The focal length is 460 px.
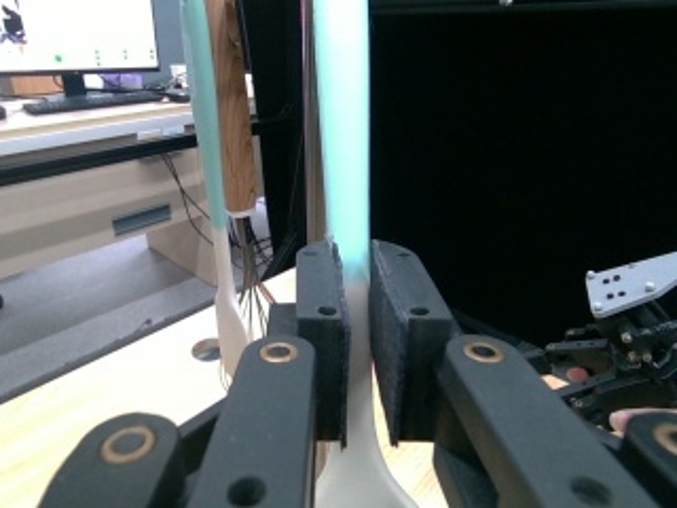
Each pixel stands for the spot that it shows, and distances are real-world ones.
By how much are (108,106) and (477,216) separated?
1.238 m

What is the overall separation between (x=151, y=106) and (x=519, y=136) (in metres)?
1.170

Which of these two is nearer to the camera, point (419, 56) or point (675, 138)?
point (675, 138)

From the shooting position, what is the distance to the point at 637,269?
1.119 feet

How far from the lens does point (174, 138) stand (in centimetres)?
125.0

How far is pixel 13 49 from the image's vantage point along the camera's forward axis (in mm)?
1386

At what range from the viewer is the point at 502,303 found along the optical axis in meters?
1.142

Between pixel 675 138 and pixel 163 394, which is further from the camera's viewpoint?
pixel 675 138

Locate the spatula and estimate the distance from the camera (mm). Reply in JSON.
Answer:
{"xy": [343, 159], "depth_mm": 97}

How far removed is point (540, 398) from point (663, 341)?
0.324m

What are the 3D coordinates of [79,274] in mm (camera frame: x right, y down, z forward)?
(-1121, 87, 1902)

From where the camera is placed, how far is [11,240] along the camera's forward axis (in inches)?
49.59

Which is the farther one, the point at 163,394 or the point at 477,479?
the point at 163,394

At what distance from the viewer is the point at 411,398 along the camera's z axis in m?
0.081

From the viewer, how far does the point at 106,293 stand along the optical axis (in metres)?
1.773

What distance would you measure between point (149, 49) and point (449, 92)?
1230 millimetres

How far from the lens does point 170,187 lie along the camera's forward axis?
5.161 ft

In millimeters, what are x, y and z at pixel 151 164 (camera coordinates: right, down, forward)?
(-627, -301, 1492)
